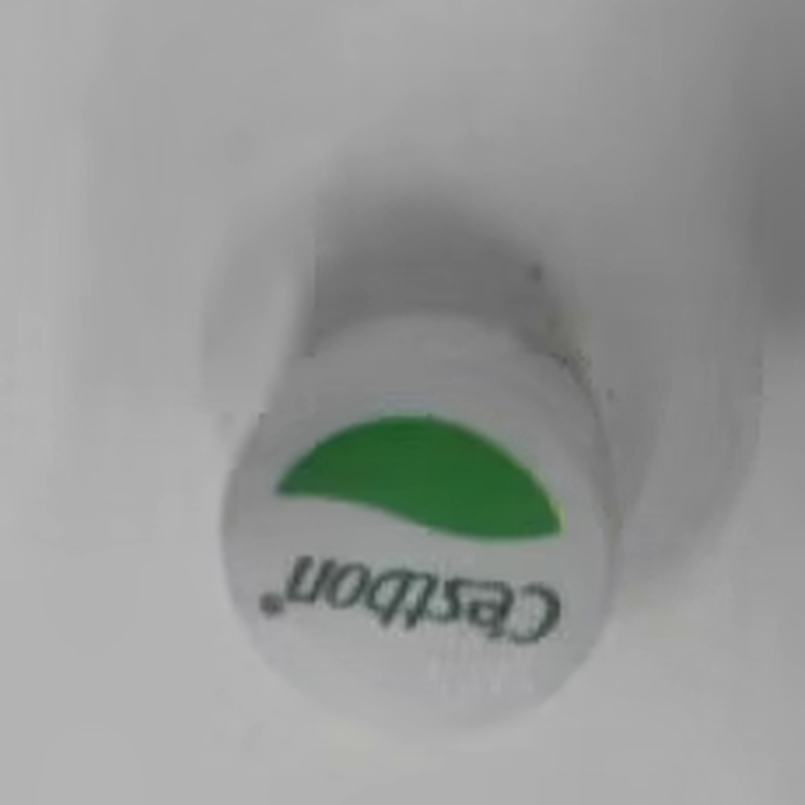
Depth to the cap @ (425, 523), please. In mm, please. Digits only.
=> 127
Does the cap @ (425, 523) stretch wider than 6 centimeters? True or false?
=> False
